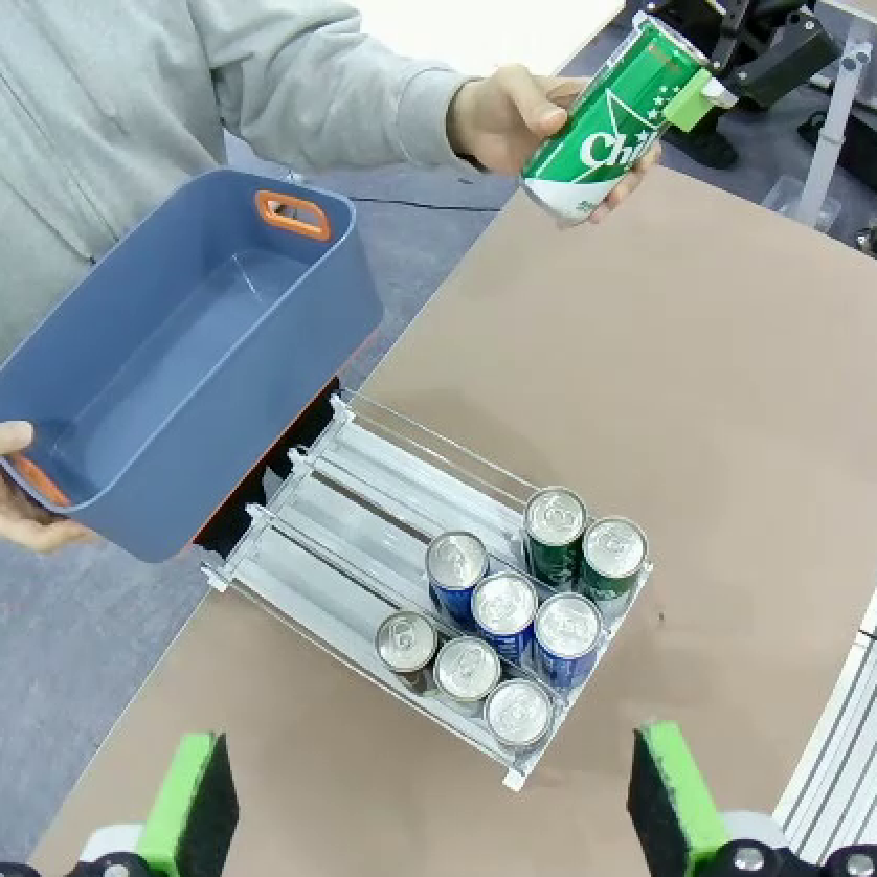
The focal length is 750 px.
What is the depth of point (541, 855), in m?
0.625
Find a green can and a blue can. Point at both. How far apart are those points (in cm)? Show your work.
Green can: at (656, 82), depth ≈ 35.0 cm
Blue can: at (503, 597), depth ≈ 57.8 cm
Difference across the image ≈ 30.6 cm
Depth difference = 57.8 − 35.0 = 22.8 cm
Distance = √(difference across the image² + depth difference²) = √(30.6² + 22.8²) = 38.2 cm
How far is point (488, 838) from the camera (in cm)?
63.7
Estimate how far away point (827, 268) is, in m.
0.835
